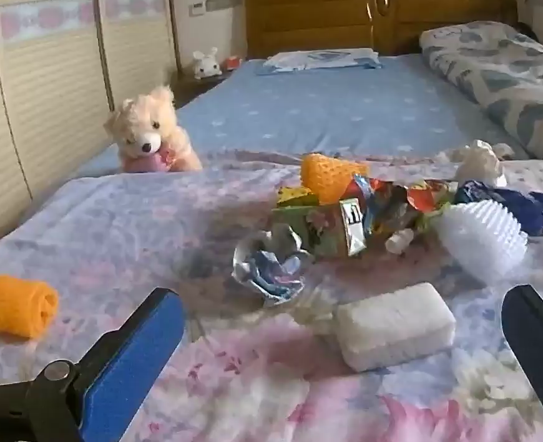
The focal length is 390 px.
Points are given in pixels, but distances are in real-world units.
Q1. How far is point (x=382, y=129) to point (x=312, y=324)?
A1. 35.2 inches

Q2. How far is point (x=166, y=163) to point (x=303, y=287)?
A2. 17.3 inches

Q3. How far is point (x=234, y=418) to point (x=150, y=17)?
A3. 97.8 inches

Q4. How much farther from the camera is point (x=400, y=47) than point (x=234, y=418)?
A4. 74.8 inches

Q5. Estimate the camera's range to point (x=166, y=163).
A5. 27.0 inches

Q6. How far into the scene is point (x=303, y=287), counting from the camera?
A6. 13.6 inches

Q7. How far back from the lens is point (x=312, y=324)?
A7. 11.9 inches

